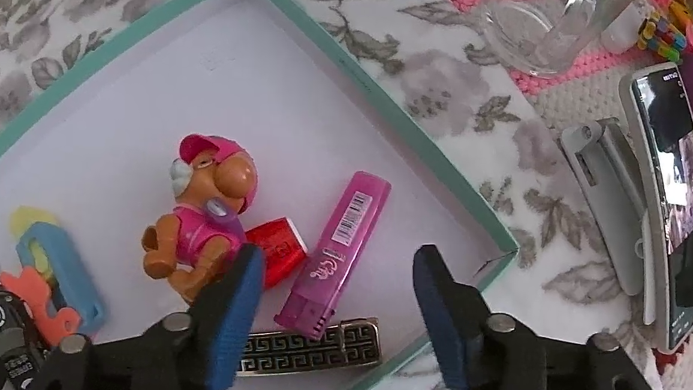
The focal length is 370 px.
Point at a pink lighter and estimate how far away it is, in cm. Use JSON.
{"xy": [334, 248], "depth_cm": 15.1}
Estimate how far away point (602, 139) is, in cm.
18.6
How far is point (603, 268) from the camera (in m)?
0.162
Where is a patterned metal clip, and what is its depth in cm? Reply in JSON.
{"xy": [310, 344], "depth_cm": 13.9}
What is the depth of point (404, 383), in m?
0.147
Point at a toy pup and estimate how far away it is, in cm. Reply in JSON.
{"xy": [202, 212], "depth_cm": 13.7}
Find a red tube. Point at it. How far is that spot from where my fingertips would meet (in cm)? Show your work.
Where the fingertips would meet: pixel (338, 256), depth ~ 12.9 cm
Red tube: pixel (277, 242), depth ~ 15.1 cm
Ahead = object depth - fingertip depth = 15.1 - 12.9 = 2.2 cm
Right of the fingertips ~ -2.5 cm
Down from the fingertips ~ 0.0 cm
Straight-line distance = sqrt(ahead**2 + right**2 + down**2) = sqrt(2.2**2 + (-2.5)**2 + 0.0**2) = 3.3 cm
